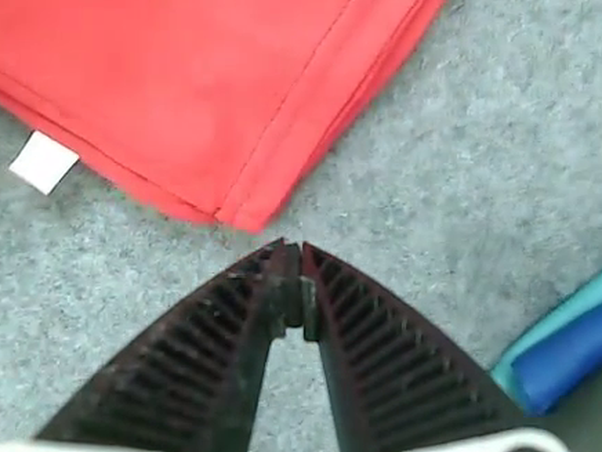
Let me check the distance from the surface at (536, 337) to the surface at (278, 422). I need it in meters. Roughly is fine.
0.11 m.

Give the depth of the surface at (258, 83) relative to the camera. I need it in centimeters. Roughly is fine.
21 cm.

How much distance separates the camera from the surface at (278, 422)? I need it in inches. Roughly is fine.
10 in.

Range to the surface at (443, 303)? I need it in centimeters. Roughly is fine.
25 cm.

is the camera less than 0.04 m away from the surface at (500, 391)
Nope.

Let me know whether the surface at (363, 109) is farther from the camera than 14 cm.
Yep.

